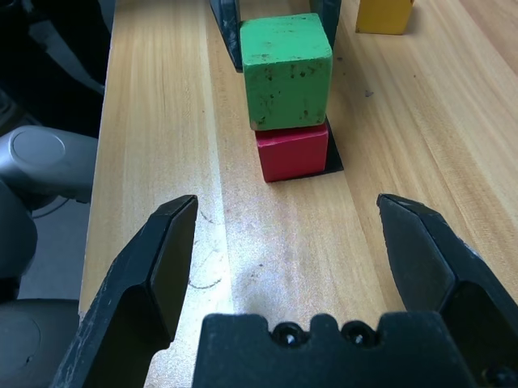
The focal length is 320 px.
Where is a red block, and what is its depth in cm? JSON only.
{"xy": [292, 152], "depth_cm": 18.0}
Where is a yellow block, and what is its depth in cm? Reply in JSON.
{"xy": [384, 14], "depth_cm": 24.4}
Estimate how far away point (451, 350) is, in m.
0.056
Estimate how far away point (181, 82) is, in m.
0.258
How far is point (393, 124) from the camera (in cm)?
21.5
